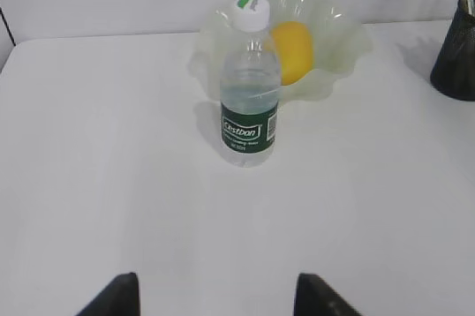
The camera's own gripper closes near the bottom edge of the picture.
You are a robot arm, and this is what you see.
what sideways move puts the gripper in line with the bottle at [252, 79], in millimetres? Right by 38 mm
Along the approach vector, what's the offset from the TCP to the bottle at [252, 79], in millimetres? 306 mm
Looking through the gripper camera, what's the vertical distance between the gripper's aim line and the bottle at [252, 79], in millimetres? Up by 24 mm
